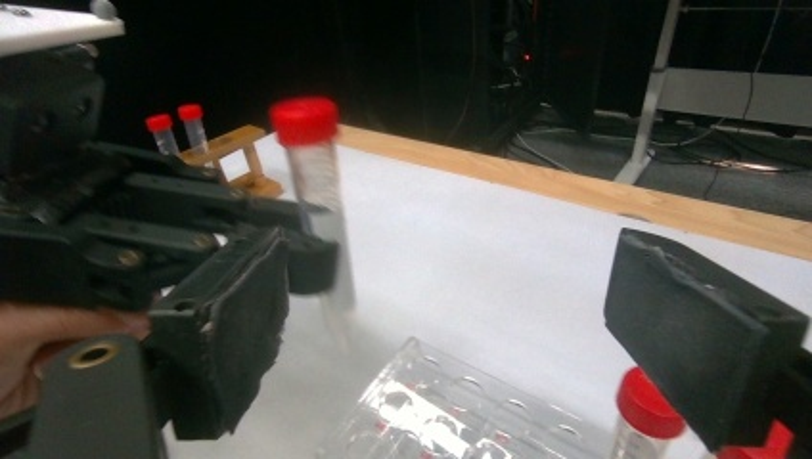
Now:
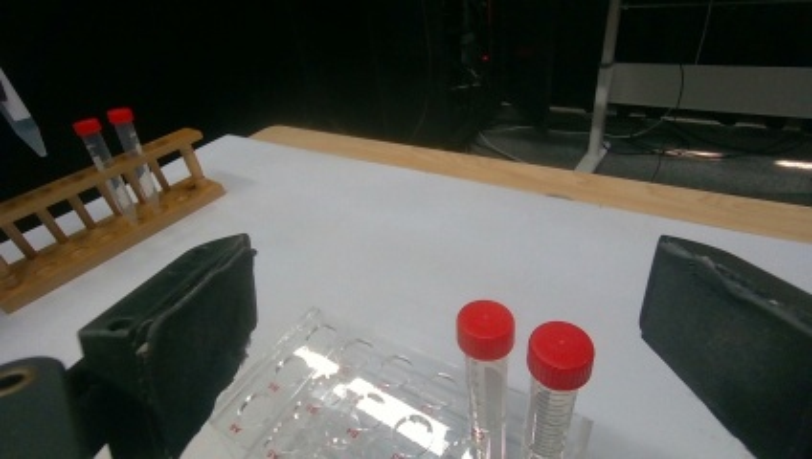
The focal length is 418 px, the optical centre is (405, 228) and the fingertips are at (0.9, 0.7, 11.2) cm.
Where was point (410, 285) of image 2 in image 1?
[486, 307]
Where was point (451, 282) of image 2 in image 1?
[528, 305]
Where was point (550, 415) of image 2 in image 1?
out of view
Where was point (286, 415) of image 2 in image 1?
out of view
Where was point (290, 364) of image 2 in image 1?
[391, 399]
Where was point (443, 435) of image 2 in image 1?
out of view
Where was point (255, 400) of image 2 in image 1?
[361, 439]
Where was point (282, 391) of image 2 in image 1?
[387, 429]
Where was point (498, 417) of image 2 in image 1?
out of view
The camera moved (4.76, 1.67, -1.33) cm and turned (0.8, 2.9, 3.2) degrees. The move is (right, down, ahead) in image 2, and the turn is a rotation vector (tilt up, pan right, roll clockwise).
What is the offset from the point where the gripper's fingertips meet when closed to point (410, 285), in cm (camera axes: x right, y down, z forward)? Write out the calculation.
Match in image 1: (486, 307)
Lens distortion: small
Corrected for the turn = (486, 307) rotated by (-0.8, -2.9, -3.2) degrees = (469, 308)
Shift in x = 469 - 410 = 59 px
Pixels from centre = 469 - 405 = 64 px
Depth = (focal length * move right - pixels from centre * move ahead) / shift = (418 * 4.76 - 64 * (-1.33)) / 59 = (1989.68 - (-85.12)) / 59 = 2074.8 / 59 = 35.2 cm
Right of the camera = (x - centre x) * depth / focal length = (410 - 405) * 35.2 / 418 = 0.4 cm
Down from the camera = (y - centre y) * depth / focal length = (285 - 228) * 35.2 / 418 = 4.8 cm
Offset = (right, down, depth) - fingertips = (0.4, 4.8, 35.2) - (0.9, 0.7, 11.2) = (-0.5, 4.1, 24.0) cm
Between the fingers? no
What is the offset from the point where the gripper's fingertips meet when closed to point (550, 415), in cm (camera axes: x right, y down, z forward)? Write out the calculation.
Match in image 1: out of view, so can't triangulate
Depth ≈ 14.6 cm
Right of the camera = (x - centre x) * depth / focal length = (550 - 405) * 14.6 / 418 = 5.1 cm
Down from the camera = (y - centre y) * depth / focal length = (415 - 228) * 14.6 / 418 = 6.5 cm
Offset = (right, down, depth) - fingertips = (5.1, 6.5, 14.6) - (0.9, 0.7, 11.2) = (4.2, 5.8, 3.4) cm
Between the fingers? no
